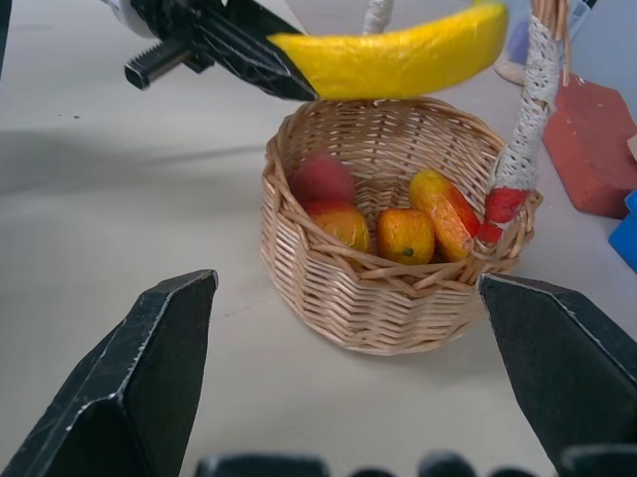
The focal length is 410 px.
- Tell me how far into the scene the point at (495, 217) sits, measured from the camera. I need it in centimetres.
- Approximately 20.0 centimetres.
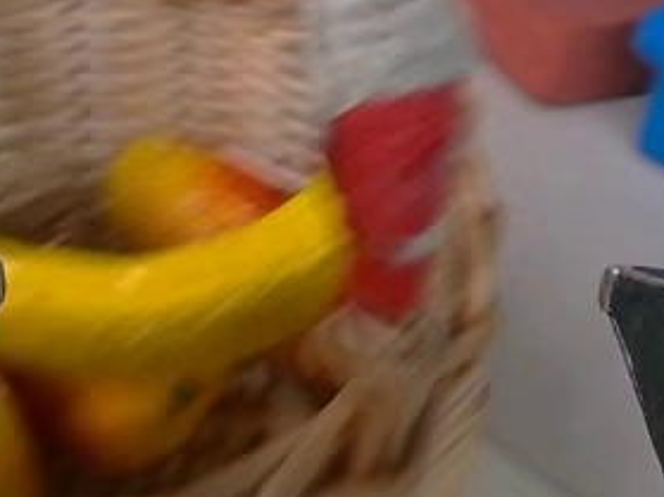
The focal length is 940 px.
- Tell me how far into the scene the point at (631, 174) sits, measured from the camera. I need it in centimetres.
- Approximately 39.3 centimetres.
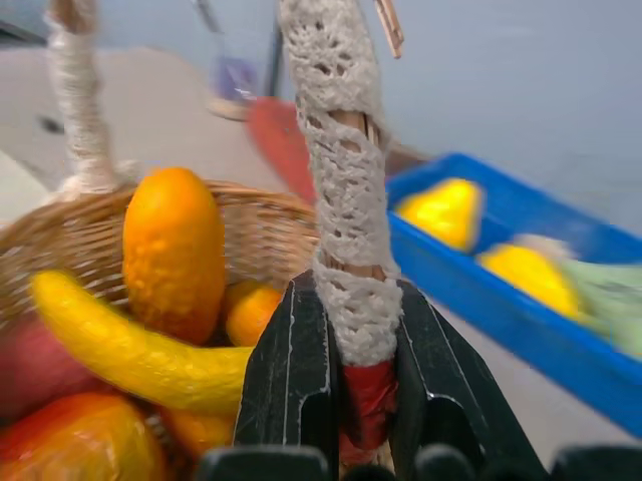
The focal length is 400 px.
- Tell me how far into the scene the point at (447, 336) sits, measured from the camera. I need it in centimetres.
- Approximately 6.7 centimetres.
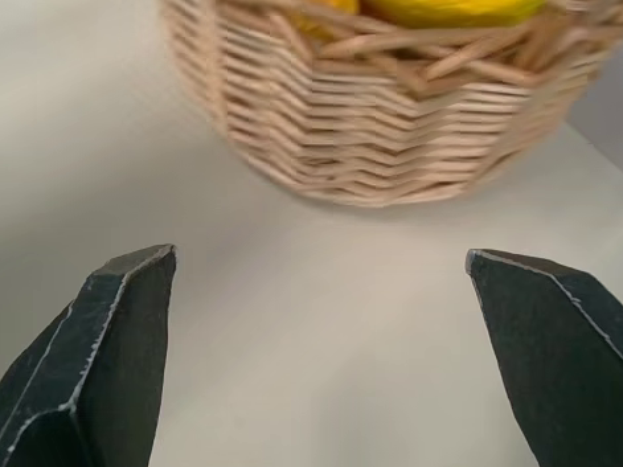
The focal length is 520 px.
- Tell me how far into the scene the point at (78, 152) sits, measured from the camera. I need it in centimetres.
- Approximately 21.4 centimetres.
